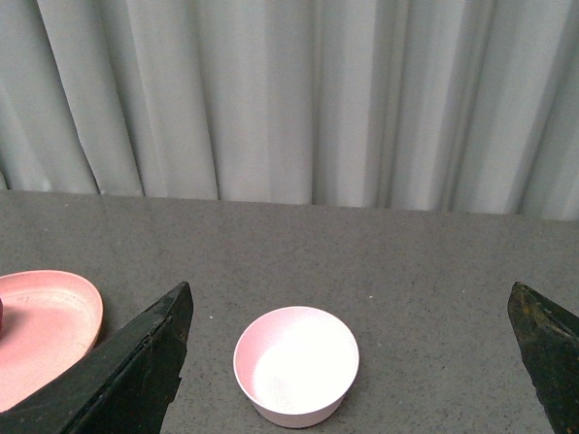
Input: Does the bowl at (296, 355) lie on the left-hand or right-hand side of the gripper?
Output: Left
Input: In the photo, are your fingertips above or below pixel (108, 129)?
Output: Below
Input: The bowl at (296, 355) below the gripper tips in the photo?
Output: Yes
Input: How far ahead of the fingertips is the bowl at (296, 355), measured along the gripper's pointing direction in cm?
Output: 21.3 centimetres
